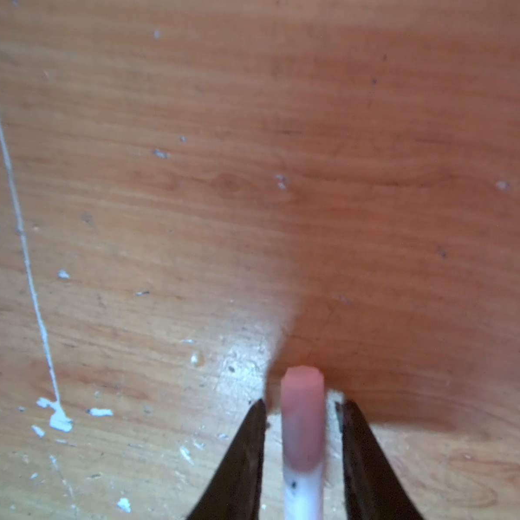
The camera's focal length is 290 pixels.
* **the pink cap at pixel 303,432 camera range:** 8.7 centimeters
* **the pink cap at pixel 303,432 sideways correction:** 0.1 centimeters right
